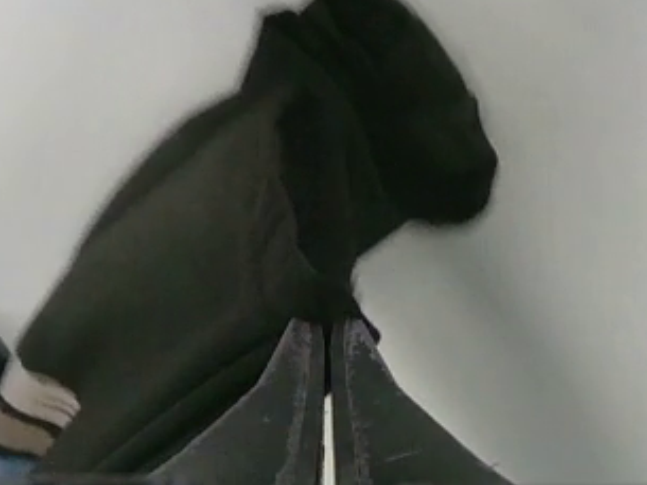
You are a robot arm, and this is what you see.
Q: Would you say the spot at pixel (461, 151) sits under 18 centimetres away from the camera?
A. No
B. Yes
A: A.
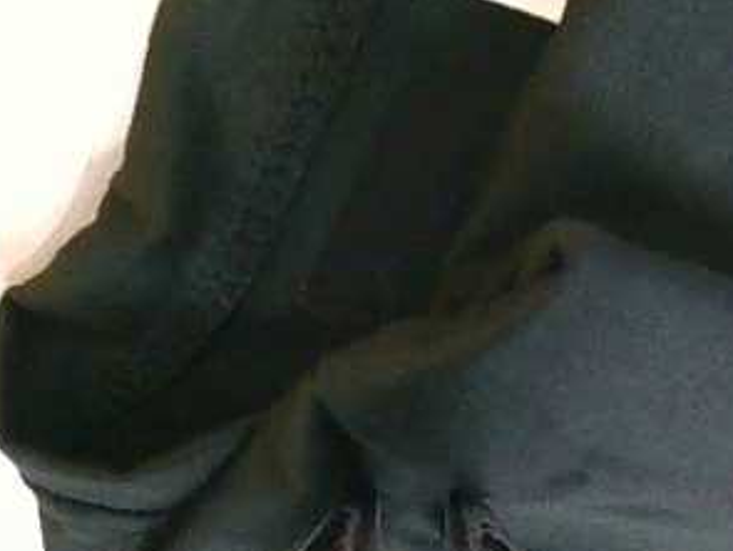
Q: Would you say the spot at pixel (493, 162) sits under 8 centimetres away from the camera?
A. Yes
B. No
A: B.
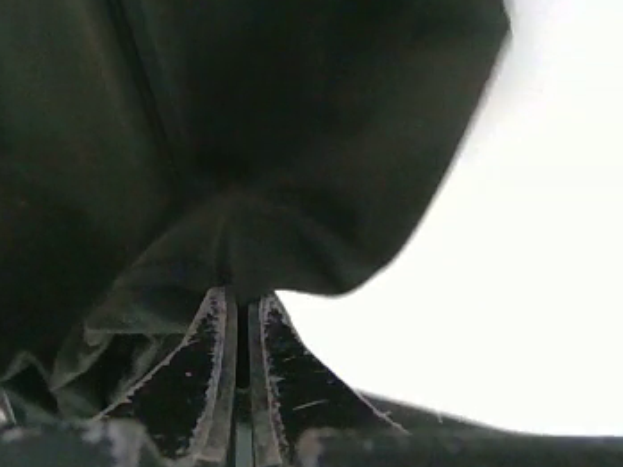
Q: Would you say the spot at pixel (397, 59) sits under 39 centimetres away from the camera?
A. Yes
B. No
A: A.
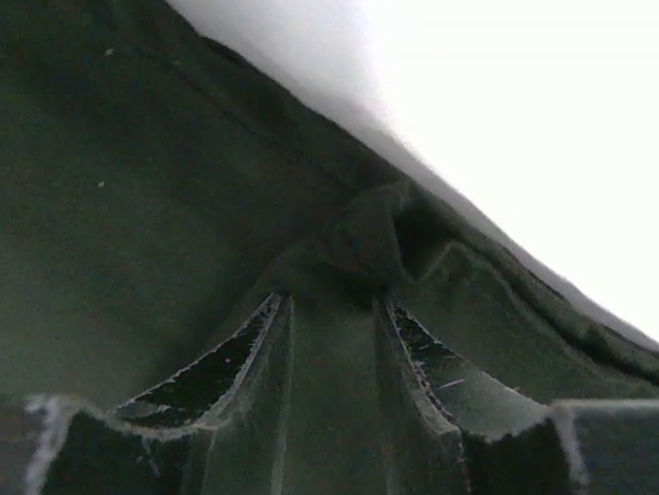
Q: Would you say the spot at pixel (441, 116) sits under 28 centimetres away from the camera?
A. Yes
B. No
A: A.
